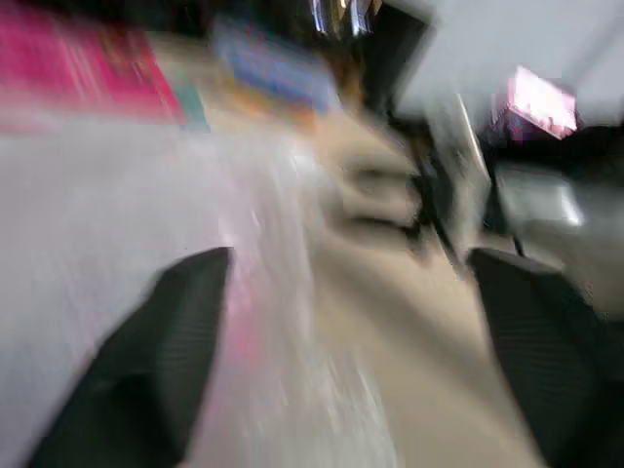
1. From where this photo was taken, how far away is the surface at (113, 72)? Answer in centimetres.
37.9
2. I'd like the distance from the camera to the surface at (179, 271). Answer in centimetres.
8.1
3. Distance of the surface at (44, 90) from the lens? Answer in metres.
0.338
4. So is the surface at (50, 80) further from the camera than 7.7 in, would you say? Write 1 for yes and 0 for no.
1
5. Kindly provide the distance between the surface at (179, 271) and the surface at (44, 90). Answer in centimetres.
35.9
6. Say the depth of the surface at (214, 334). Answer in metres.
0.087
